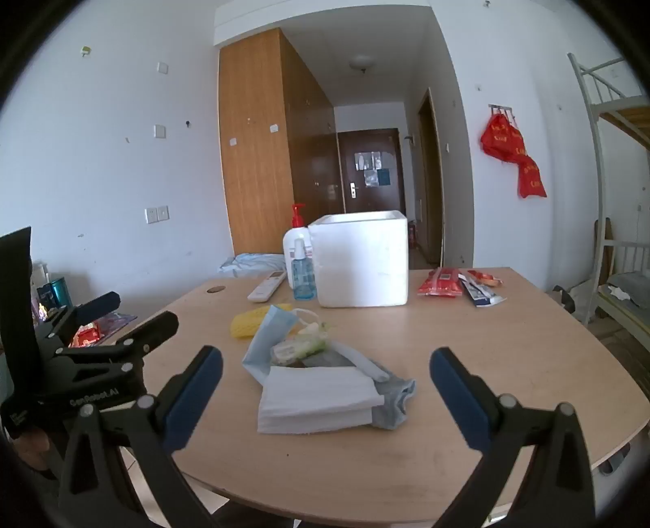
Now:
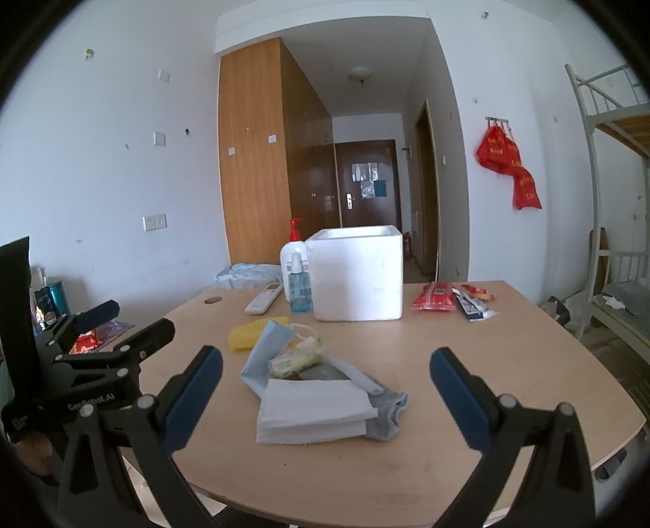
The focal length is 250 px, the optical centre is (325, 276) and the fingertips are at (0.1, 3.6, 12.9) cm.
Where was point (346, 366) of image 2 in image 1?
[351, 352]
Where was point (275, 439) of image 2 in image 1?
[277, 428]
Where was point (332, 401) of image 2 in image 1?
[337, 388]
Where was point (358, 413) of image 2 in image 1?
[364, 400]
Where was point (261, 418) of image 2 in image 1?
[263, 407]
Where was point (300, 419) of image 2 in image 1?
[303, 407]
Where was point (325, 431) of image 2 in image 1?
[329, 420]
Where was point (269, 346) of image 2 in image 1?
[272, 332]
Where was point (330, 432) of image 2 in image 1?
[334, 421]
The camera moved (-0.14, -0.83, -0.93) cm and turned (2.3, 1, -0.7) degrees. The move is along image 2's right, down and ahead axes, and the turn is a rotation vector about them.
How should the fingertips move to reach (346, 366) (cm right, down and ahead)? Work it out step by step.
Same point in image 1: (351, 352)
Lens distortion: small
Corrected for the turn = (351, 352) rotated by (-2.3, -1, 0.7) degrees = (346, 363)
Disparity in y = 363 - 366 = -3 px, too small to triangulate
Depth by eye: about 31.3 cm
Right of the camera: about 2.8 cm
Down from the camera: about 11.8 cm
Offset = (right, down, depth) - fingertips = (2.8, 11.8, 31.3) - (0.1, 3.6, 12.9) = (2.7, 8.2, 18.4) cm
Between the fingers? no
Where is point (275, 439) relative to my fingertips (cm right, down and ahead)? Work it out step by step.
Same point in image 1: (277, 428)
Lens distortion: too large to triangulate
Depth by eye: about 21.1 cm
Right of the camera: about -5.1 cm
Down from the camera: about 16.5 cm
Offset = (right, down, depth) - fingertips = (-5.1, 16.5, 21.1) - (0.1, 3.6, 12.9) = (-5.2, 12.9, 8.2) cm
Between the fingers? no
